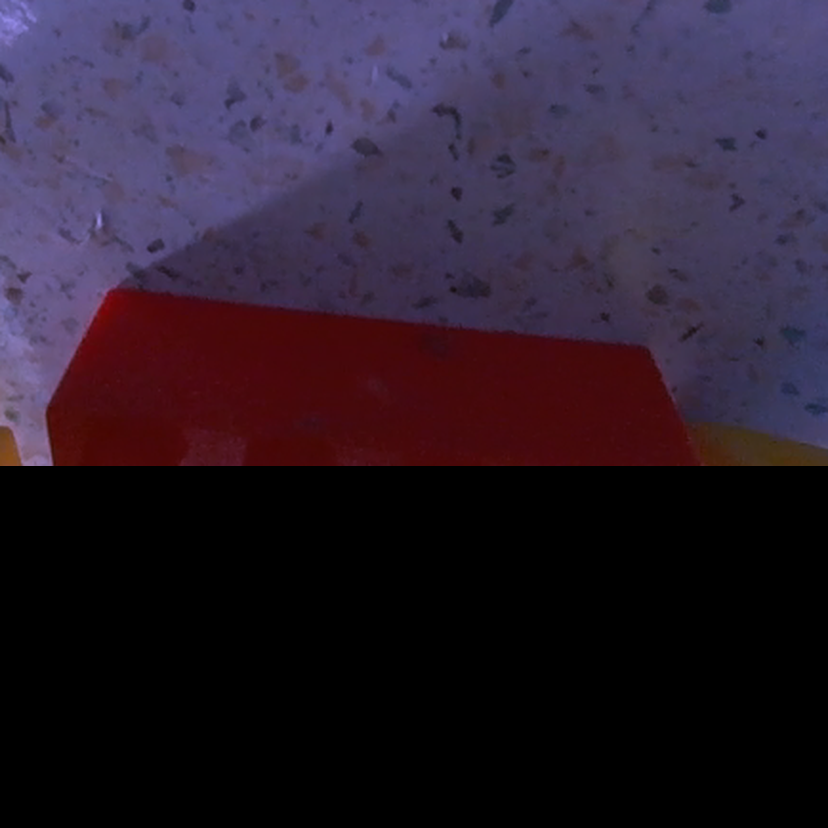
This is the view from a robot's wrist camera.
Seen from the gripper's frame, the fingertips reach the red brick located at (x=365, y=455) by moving 0.002 m right, 0.018 m up and 0.016 m back.
